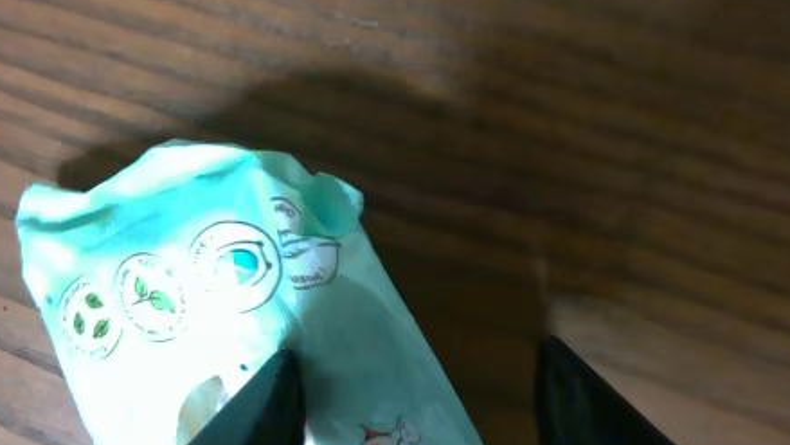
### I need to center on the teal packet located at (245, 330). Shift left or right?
Left

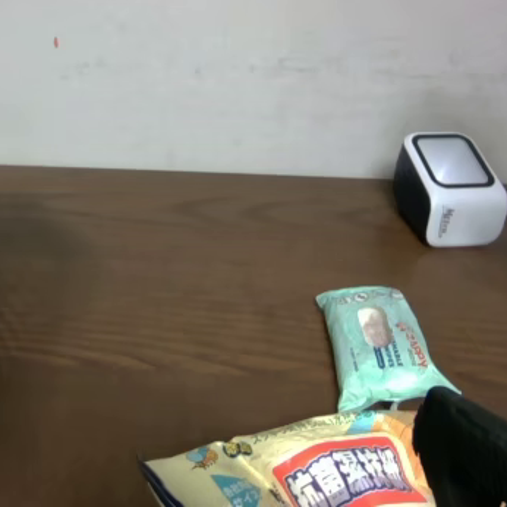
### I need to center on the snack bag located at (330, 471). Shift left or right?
Right

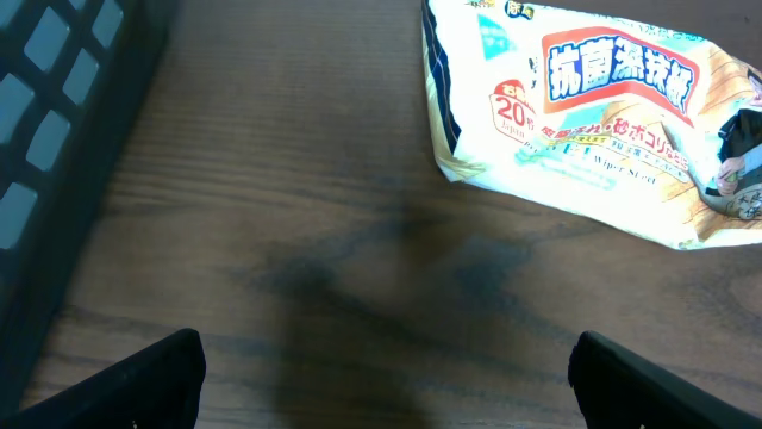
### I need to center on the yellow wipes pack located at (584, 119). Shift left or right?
Right

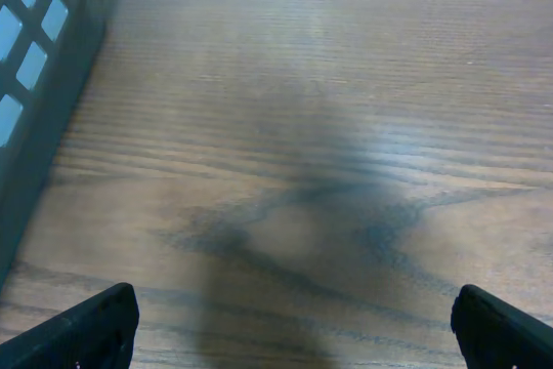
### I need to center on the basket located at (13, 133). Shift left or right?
Left

